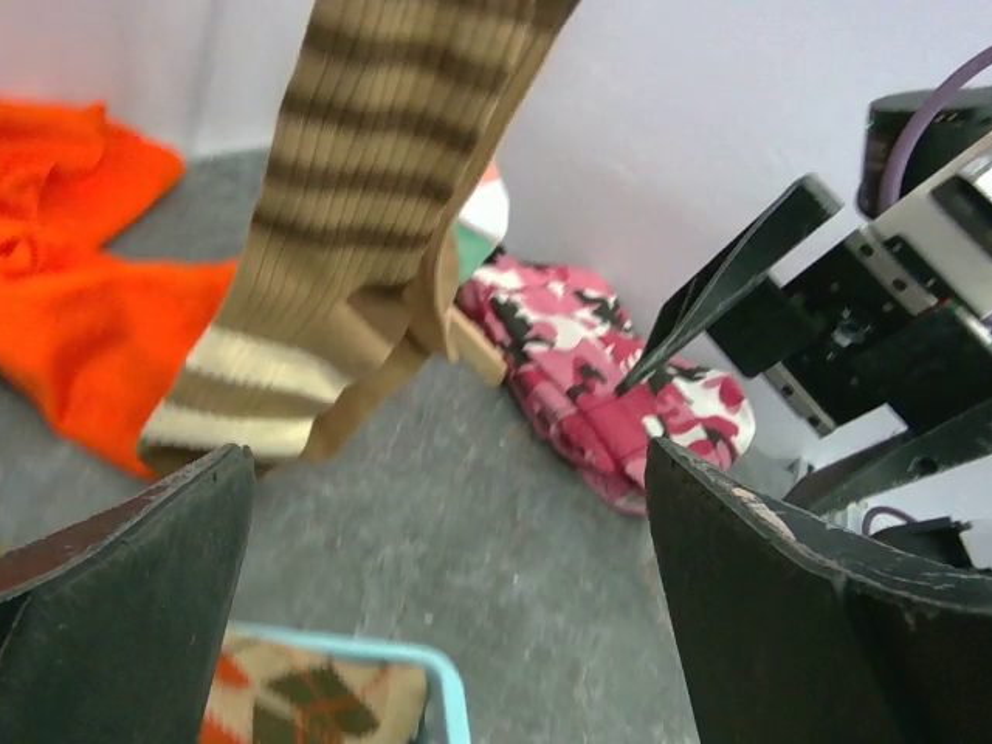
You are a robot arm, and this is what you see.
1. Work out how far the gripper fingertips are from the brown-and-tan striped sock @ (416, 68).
146 mm
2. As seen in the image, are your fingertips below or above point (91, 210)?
below
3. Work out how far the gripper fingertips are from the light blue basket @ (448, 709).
190 mm
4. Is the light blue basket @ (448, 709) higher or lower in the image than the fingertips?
lower
